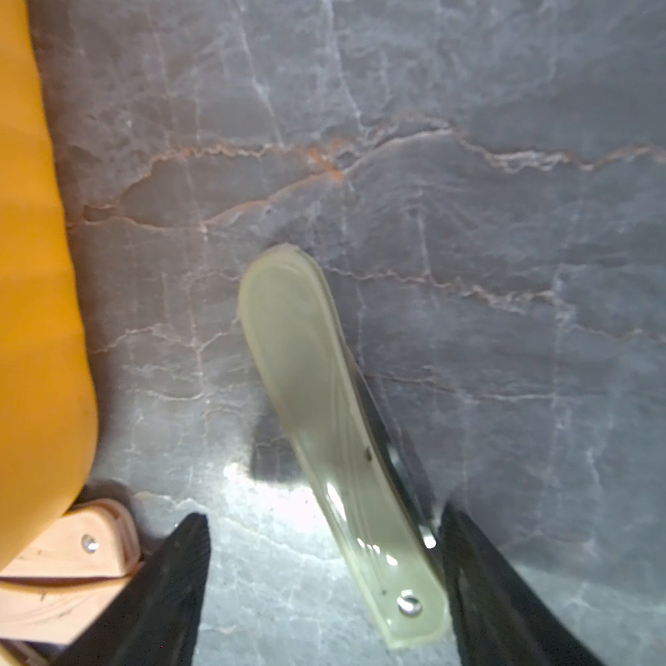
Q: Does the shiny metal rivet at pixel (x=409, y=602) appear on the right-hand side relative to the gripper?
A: Yes
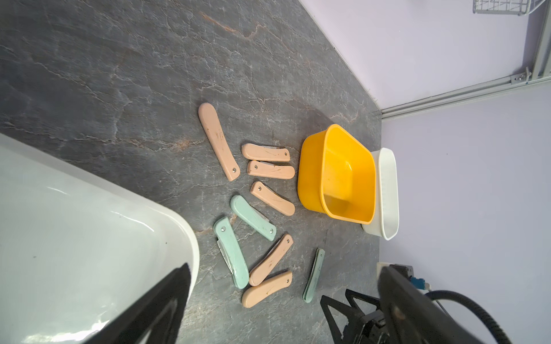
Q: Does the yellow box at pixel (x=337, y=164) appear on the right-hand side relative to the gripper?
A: Yes
